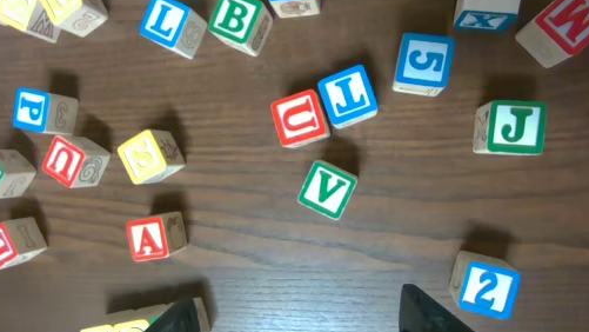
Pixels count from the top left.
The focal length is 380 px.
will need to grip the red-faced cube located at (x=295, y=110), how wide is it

3.1 cm

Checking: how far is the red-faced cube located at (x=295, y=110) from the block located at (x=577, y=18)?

16.5 cm

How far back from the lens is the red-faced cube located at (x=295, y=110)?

24.4 cm

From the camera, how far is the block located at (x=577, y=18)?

20.8 cm

